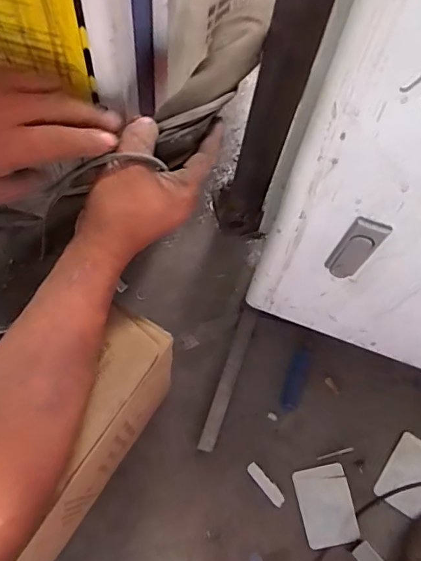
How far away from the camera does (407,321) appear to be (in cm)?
49.6

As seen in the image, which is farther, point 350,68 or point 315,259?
point 315,259

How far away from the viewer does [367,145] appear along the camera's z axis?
12.65 inches

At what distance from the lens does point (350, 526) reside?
596 mm

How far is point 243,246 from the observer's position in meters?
0.76

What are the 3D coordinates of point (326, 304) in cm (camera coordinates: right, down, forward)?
(12.4, 2.8, 52.0)

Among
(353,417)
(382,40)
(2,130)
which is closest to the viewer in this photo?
(382,40)

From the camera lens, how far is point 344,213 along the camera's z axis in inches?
15.12

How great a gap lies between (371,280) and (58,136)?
296 millimetres

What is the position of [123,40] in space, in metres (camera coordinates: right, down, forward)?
(-0.067, -0.180, 0.381)

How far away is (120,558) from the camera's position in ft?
1.94

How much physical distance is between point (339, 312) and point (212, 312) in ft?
0.74

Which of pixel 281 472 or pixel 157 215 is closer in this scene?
pixel 157 215

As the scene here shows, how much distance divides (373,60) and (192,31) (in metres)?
0.28

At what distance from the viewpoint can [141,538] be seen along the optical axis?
1.960 ft

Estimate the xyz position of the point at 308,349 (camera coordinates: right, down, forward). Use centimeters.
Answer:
(14.1, 10.3, 69.2)

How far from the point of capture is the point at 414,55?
26.2 cm

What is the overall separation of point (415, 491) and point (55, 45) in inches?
26.07

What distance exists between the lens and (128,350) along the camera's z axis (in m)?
0.40

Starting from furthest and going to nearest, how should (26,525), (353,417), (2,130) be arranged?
(353,417)
(2,130)
(26,525)

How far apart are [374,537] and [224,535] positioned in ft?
0.63

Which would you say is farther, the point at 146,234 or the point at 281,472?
the point at 281,472

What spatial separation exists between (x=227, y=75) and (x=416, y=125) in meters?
0.19
